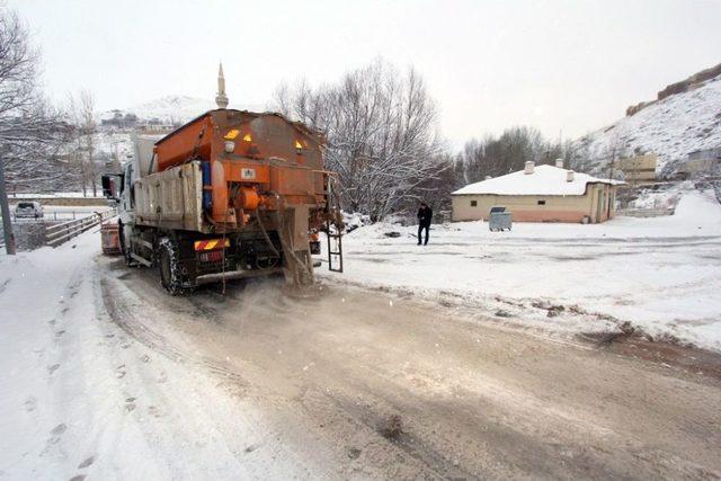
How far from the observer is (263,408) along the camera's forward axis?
11.3 feet

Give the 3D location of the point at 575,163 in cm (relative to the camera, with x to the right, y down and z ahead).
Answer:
(3898, -1391, 7162)

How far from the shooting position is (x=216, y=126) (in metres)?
6.53

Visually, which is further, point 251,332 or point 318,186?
point 318,186

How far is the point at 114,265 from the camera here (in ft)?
38.8

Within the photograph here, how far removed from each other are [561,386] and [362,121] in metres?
24.7

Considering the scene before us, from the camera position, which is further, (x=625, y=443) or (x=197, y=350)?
(x=197, y=350)

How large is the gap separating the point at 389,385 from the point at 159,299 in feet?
17.6

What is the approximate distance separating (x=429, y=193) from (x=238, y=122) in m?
29.2

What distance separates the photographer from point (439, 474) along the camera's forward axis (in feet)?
8.57

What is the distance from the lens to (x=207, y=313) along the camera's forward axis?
6.37 meters

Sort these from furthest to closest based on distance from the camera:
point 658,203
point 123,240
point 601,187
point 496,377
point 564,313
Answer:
point 658,203
point 601,187
point 123,240
point 564,313
point 496,377

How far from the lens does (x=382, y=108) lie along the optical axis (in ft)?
89.0

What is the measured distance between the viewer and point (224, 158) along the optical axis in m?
6.52

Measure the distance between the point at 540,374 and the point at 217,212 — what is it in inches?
198

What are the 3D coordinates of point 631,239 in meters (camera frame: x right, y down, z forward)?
(12.30, -0.05, 17.91)

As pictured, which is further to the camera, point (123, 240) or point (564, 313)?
point (123, 240)

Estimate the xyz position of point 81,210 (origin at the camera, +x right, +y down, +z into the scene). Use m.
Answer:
(-34.05, -3.71, 48.16)

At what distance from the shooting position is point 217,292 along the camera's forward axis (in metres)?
7.79

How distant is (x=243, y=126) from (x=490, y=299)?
206 inches

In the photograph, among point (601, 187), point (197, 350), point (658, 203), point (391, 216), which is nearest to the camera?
point (197, 350)

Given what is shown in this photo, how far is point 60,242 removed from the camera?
18.3 meters

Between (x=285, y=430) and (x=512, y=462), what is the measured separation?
1.69 m
